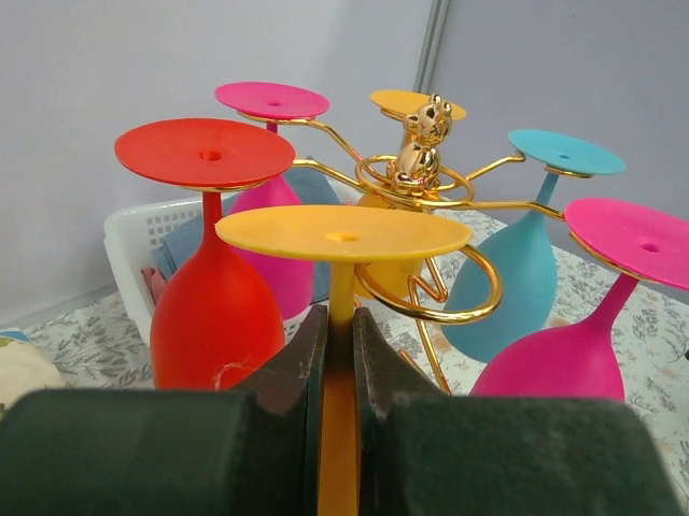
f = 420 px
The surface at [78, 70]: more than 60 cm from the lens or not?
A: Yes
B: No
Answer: B
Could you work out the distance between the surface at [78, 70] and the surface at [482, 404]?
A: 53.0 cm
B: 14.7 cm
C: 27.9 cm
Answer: A
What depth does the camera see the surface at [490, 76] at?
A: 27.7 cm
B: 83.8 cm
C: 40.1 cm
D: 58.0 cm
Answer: B
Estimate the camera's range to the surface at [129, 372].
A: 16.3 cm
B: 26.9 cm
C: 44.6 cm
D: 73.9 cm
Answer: C
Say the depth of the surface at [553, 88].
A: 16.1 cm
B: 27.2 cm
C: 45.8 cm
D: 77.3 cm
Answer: D
